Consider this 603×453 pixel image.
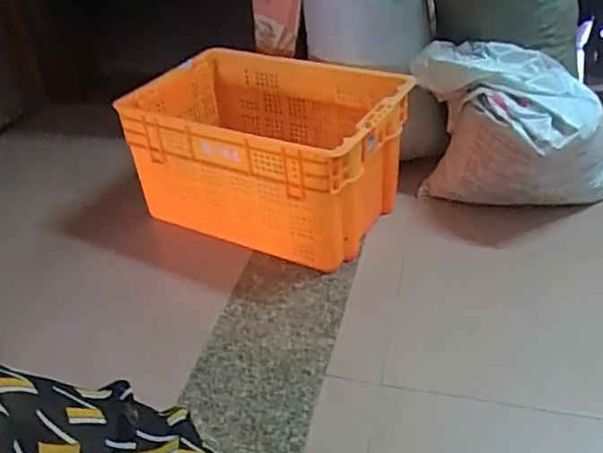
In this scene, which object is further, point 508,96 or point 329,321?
point 508,96

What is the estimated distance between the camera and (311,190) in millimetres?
1294

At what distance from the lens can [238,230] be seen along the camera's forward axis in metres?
1.49

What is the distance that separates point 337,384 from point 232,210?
0.51 m

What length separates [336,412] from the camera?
1.16 meters

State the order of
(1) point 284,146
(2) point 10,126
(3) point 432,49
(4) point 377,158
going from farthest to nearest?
(2) point 10,126, (3) point 432,49, (4) point 377,158, (1) point 284,146

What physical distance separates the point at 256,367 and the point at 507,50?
3.284 ft

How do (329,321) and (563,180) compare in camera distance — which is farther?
(563,180)

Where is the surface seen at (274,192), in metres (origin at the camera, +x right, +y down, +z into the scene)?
(-0.059, -0.073, 1.362)

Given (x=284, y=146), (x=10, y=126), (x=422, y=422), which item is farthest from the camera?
(x=10, y=126)

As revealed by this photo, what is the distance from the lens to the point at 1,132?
2199 millimetres

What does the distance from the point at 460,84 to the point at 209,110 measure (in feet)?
2.22

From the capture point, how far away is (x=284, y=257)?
1.46 meters

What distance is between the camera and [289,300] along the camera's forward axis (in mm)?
1337

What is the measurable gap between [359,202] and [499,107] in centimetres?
37.2

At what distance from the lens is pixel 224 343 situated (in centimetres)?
127.4

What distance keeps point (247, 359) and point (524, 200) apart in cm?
82.0

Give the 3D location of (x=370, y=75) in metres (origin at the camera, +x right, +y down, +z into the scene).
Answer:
(0.163, -0.359, 1.491)

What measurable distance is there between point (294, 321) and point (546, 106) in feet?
2.50

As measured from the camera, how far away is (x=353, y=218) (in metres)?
1.40

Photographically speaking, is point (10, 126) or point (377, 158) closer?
point (377, 158)

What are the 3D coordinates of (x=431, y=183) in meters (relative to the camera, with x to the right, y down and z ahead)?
(0.344, -0.113, 1.666)

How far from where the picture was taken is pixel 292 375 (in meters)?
1.17
